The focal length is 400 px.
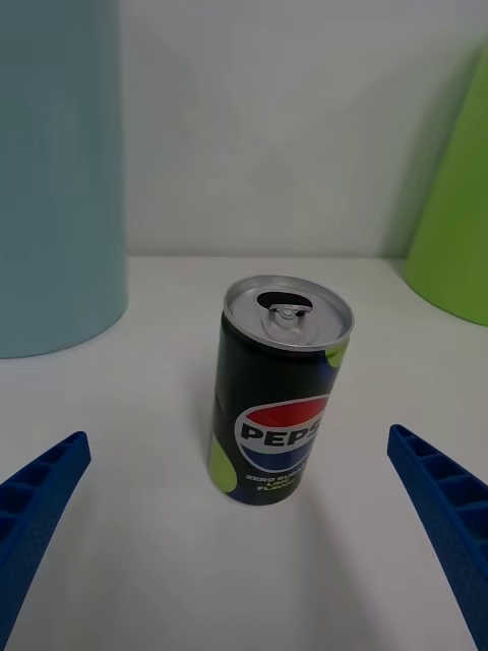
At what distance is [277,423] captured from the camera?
0.16m

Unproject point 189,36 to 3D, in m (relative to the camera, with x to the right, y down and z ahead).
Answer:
(-0.042, -0.231, 0.314)

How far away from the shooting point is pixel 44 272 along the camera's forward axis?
244 millimetres

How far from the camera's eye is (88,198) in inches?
9.54

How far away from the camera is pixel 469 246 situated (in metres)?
0.35

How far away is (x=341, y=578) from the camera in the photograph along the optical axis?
17.3cm

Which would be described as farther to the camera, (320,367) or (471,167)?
(471,167)

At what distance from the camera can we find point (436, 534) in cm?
10.7

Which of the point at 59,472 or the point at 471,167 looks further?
the point at 471,167

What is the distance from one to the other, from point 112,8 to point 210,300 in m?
0.21

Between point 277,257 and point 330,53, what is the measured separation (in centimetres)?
19.5

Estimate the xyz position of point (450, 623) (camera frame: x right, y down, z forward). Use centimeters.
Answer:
(8.6, 12.1, 16.3)

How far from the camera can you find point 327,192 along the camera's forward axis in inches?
16.33

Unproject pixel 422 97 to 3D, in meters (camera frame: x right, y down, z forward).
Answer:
(0.170, -0.217, 0.373)

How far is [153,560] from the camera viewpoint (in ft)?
0.56

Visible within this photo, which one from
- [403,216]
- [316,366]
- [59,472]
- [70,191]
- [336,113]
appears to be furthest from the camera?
[403,216]

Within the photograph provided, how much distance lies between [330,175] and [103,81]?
25.0 cm

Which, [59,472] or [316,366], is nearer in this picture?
[59,472]

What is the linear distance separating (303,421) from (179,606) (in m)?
0.09

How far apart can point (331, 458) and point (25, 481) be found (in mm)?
164

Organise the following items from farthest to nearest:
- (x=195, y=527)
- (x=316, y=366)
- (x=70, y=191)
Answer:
1. (x=70, y=191)
2. (x=195, y=527)
3. (x=316, y=366)

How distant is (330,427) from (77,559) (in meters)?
0.15

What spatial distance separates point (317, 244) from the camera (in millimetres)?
449
